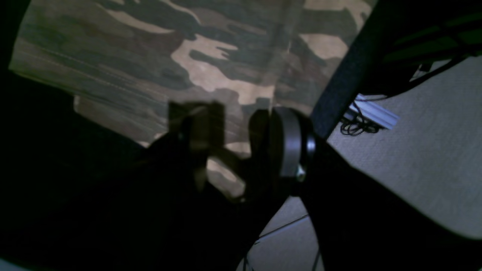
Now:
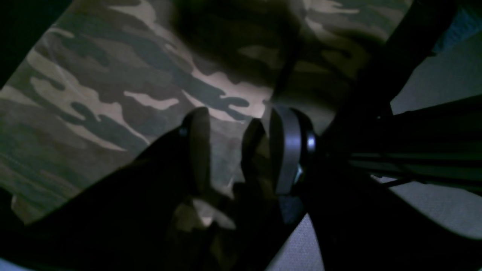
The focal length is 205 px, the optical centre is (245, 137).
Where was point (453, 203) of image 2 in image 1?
out of view
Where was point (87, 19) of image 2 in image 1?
out of view
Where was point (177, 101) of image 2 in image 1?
out of view
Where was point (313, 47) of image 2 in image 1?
out of view
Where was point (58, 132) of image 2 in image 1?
[103, 21]
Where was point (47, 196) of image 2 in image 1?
[110, 90]
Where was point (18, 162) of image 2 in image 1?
[73, 59]
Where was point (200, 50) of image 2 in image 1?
out of view
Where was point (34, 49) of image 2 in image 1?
out of view
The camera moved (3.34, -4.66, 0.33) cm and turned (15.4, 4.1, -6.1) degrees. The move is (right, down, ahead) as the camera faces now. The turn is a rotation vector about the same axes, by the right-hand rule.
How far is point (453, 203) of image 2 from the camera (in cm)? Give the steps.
Match in image 1: out of view, so can't triangulate
Depth by eye ≈ 86.6 cm
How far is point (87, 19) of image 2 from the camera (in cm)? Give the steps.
Match in image 1: out of view, so can't triangulate
Depth by eye ≈ 14.9 cm
